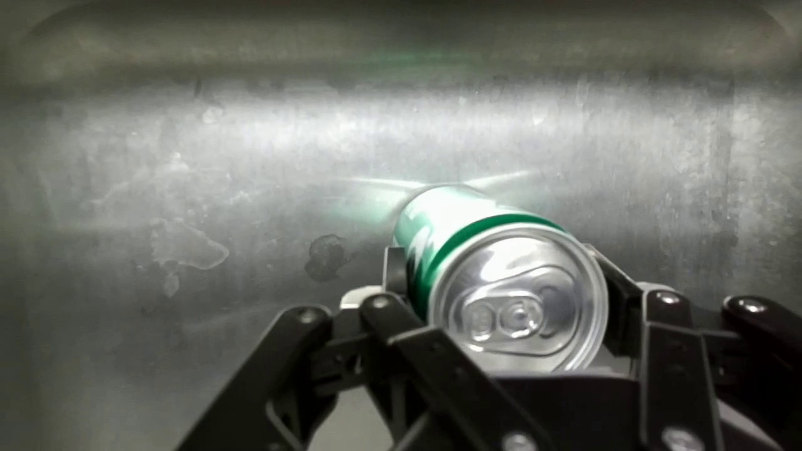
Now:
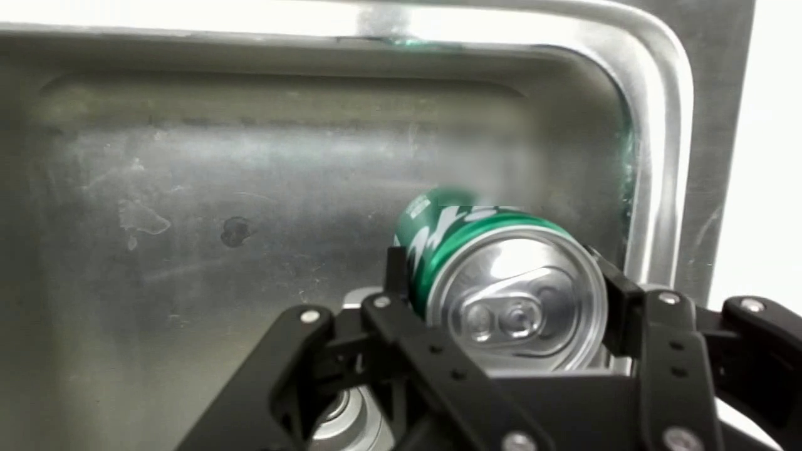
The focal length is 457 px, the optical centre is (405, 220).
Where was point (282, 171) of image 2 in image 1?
[395, 161]
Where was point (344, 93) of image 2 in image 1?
[489, 35]
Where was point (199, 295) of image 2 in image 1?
hidden
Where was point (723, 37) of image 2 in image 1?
out of view
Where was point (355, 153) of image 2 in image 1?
[500, 128]
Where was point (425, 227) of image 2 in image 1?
moved
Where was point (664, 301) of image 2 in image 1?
on the gripper
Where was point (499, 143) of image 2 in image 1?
[704, 103]
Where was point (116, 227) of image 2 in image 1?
[147, 262]
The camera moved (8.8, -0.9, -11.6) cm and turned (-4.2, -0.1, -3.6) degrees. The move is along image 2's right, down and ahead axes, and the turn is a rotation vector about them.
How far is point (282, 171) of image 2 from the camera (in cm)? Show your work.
Same point in image 1: (395, 161)
Lens distortion: small
Without the rotation = (395, 161) rotated by (4.2, 0.1, 3.6) degrees = (401, 126)
Parallax in x = 401 − 282 = 119 px
Pixels from centre = 401 − 405 = -4 px
Depth = (focal length × move right − pixels from centre × move ahead) ÷ parallax = (457 × 8.8 − (-4) × (-11.6)) ÷ 119 = (4021.6 − 46.4) ÷ 119 = 3975.2 ÷ 119 = 33.4 cm
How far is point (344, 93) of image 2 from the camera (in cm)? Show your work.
Same point in image 1: (489, 35)
Lens distortion: small
Without the rotation = (489, 35) rotated by (4.2, 0.1, 3.6) degrees = (506, 1)
Parallax in x = 506 − 344 = 162 px
Pixels from centre = 506 − 405 = 101 px
Depth = (focal length × move right − pixels from centre × move ahead) ÷ parallax = (457 × 8.8 − 101 × (-11.6)) ÷ 162 = (4021.6 − (-1171.6)) ÷ 162 = 5193.2 ÷ 162 = 32.1 cm
